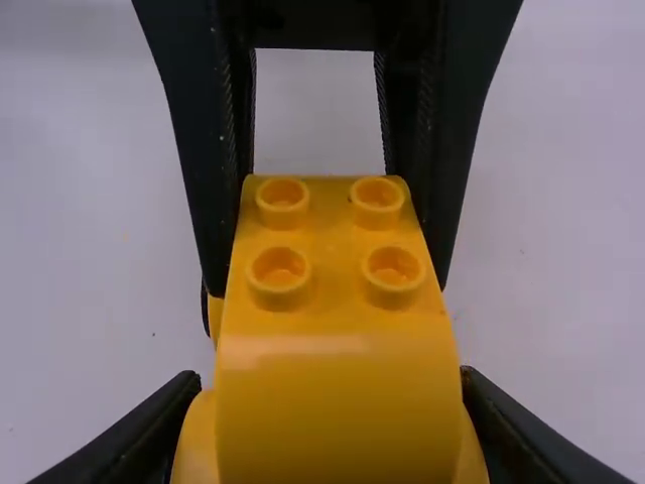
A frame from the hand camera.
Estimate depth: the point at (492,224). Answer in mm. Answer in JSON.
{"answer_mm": 153}

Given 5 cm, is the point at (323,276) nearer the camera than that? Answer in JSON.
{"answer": false}

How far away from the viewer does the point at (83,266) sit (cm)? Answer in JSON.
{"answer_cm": 13.5}

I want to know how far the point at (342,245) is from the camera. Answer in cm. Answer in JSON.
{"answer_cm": 6.9}

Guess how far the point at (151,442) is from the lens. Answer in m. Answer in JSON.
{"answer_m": 0.068}

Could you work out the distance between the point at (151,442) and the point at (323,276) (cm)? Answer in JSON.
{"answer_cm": 4.2}

